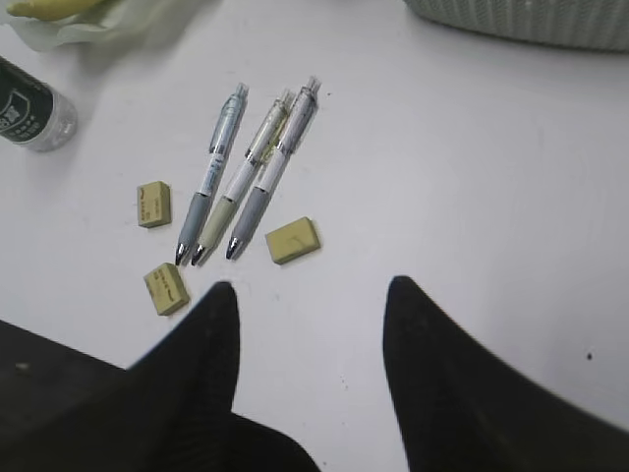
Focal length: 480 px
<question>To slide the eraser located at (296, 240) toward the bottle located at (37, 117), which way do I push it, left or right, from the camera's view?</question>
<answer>left</answer>
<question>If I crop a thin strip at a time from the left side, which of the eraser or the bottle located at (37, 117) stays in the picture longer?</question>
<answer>the eraser</answer>
